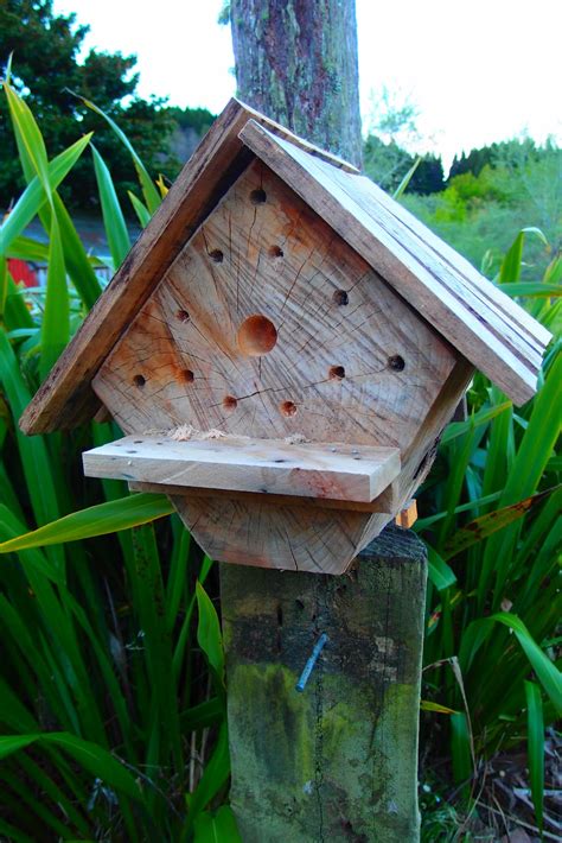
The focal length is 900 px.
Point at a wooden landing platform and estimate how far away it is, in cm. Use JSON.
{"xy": [249, 467], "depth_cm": 50.7}
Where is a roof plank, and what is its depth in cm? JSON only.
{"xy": [151, 267], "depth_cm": 58.3}
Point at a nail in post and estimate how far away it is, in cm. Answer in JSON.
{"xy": [311, 663], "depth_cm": 61.2}
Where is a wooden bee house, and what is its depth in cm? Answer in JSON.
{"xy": [285, 353], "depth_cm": 56.7}
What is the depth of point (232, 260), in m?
0.577
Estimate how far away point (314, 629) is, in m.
0.630
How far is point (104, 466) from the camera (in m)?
0.542
